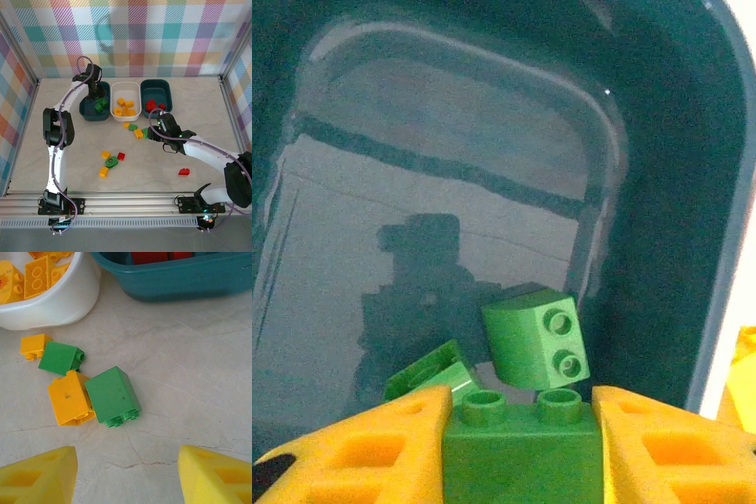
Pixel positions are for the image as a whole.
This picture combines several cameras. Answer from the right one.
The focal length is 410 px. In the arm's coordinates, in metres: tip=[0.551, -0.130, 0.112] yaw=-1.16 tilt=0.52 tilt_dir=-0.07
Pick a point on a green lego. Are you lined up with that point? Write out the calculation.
Green lego: pixel (520, 453)
Going straight down, the gripper lands at: (522, 409)
Error right in the image ~ -0.004 m
Error up in the image ~ -0.002 m
Image right, in the arm's axes = (cos(yaw), sin(yaw)) = (cos(-1.16), sin(-1.16)) = (0.399, -0.917)
Image up, in the arm's axes = (-sin(yaw), cos(yaw)) = (0.917, 0.399)
Move = error right * image right + error up * image up = -0.004 * (0.399, -0.917) + (-0.002) * (0.917, 0.399) = (-0.003, 0.003) m
Target = tip + move = (0.551, -0.130) + (-0.003, 0.003) = (0.548, -0.127) m
Length of the move = sqrt((-0.003)**2 + 0.003**2) = 0.004 m
Lined up (within 0.02 m)? 0.004 < 0.02, so yes
